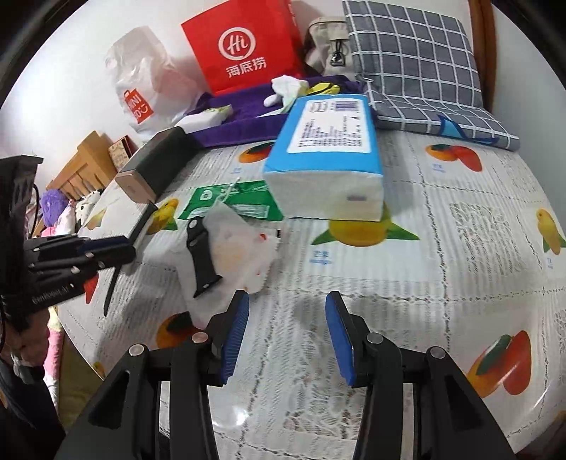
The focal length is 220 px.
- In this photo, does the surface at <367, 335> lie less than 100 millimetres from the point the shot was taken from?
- Yes.
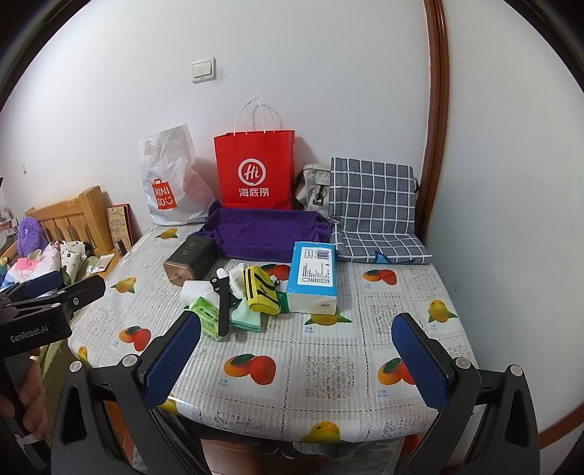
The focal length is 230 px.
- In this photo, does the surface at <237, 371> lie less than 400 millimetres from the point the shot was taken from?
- Yes.
